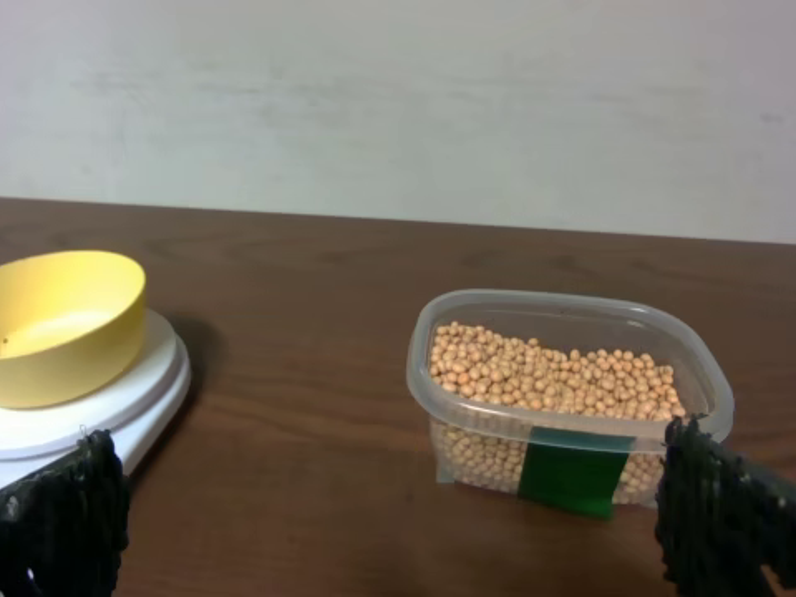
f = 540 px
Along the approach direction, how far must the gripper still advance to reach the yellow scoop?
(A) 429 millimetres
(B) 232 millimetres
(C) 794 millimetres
B
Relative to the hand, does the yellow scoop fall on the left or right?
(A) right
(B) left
B
